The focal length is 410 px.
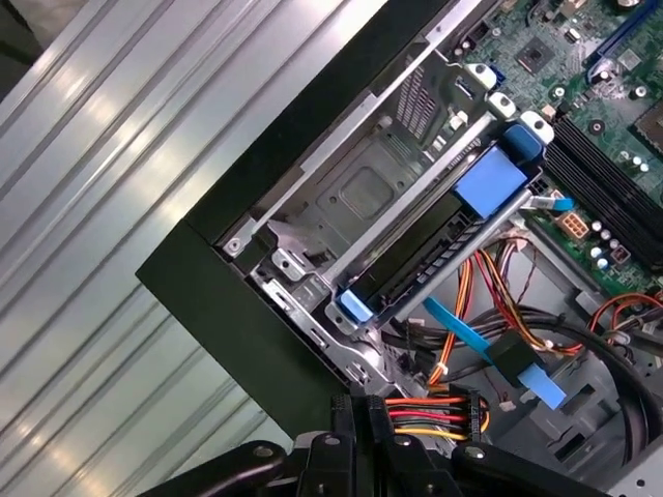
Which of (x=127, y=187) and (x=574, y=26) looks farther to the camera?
(x=127, y=187)

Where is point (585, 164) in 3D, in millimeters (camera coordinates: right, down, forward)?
(193, -68, 308)

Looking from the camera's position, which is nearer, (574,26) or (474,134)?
(474,134)

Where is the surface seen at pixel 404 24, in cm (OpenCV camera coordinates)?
(3.1, -9.6, 17.0)

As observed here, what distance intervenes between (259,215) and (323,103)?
0.187ft

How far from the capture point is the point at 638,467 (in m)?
0.18

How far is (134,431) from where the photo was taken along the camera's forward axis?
0.38m

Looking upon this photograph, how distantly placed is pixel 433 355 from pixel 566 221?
14.8 cm

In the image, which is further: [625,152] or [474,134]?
[625,152]

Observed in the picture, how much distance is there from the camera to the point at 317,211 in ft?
1.14

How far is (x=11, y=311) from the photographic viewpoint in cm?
39.0

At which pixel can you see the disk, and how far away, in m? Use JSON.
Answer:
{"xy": [414, 255], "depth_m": 0.193}

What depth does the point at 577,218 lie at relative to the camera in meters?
0.30

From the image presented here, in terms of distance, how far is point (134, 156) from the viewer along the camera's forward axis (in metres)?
0.37

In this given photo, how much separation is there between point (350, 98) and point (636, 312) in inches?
11.31

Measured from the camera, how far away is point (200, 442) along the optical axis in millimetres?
373

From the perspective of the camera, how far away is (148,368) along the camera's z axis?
0.38 meters

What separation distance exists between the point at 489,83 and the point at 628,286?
0.754 feet
